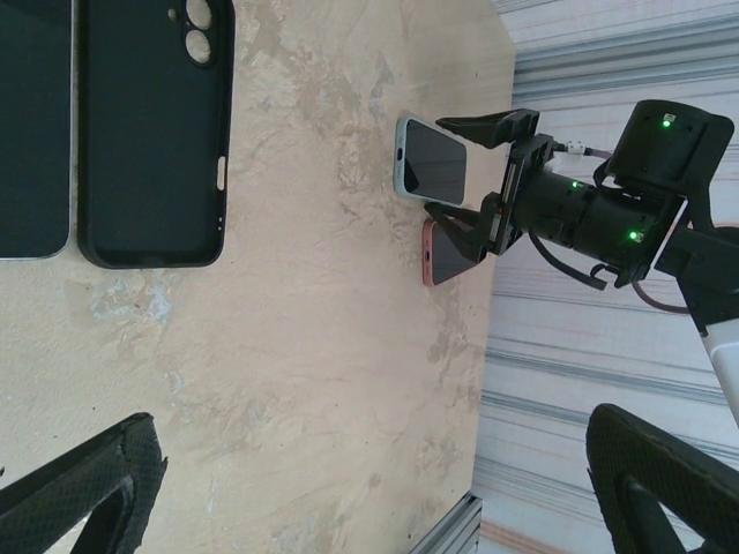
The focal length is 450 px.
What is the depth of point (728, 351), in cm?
33.6
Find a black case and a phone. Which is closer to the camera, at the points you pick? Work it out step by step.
Black case: pixel (155, 106), depth ≈ 21.9 cm
Phone: pixel (430, 156), depth ≈ 46.3 cm
Depths: 21.9 < 46.3
Closer: black case
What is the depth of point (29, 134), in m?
0.174
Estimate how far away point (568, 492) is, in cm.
70.3
